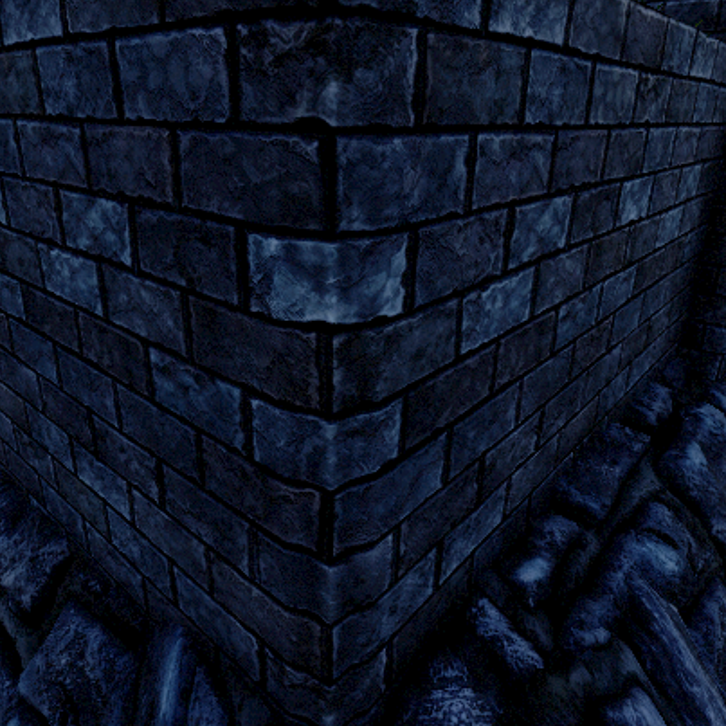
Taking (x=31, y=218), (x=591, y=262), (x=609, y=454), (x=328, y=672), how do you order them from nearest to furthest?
(x=328, y=672) < (x=31, y=218) < (x=591, y=262) < (x=609, y=454)

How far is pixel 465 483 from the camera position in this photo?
174 centimetres

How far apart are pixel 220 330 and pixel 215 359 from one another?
0.28 ft

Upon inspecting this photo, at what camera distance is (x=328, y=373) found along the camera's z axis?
117cm

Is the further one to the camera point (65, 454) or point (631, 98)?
point (65, 454)

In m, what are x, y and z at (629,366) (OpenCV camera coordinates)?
(1.33, 0.01, 2.93)

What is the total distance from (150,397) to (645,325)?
2455 millimetres

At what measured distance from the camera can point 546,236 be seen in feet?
5.60

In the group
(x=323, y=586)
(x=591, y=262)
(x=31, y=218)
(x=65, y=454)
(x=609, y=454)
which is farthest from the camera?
(x=609, y=454)

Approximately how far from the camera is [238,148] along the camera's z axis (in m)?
1.08

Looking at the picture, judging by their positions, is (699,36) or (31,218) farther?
(699,36)

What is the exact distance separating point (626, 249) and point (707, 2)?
1.99 meters

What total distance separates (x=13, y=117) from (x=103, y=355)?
2.59 feet

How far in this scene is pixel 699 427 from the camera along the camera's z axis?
3.23m

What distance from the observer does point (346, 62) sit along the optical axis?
95 cm

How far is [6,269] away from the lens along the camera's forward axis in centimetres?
212

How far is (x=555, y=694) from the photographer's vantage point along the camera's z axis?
176cm

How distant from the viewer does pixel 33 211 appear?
71.2 inches

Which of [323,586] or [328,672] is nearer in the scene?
[323,586]

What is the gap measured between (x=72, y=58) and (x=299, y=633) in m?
1.55

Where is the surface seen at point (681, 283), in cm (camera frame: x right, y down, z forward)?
(186, -47, 339)

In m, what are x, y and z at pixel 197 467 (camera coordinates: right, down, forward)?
(-0.45, 0.28, 1.57)

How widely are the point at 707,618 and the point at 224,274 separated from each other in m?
2.39
